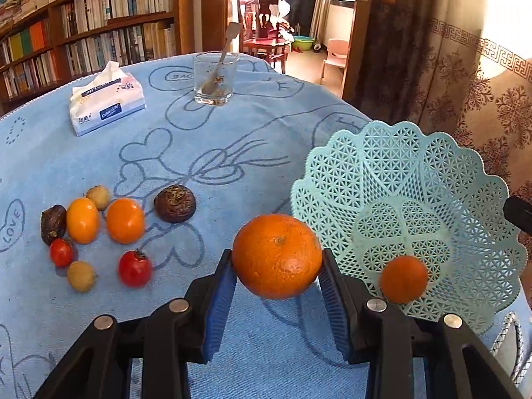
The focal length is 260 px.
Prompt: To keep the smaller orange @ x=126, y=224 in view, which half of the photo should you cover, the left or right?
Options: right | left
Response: right

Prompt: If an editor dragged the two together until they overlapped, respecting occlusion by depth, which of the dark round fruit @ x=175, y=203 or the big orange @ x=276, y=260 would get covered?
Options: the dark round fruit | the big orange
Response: the dark round fruit

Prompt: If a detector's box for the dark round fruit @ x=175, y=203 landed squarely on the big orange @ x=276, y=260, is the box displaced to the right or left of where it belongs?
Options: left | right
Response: right

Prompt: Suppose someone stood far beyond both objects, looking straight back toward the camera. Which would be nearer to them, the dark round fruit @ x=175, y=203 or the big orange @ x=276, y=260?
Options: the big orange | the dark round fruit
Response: the dark round fruit

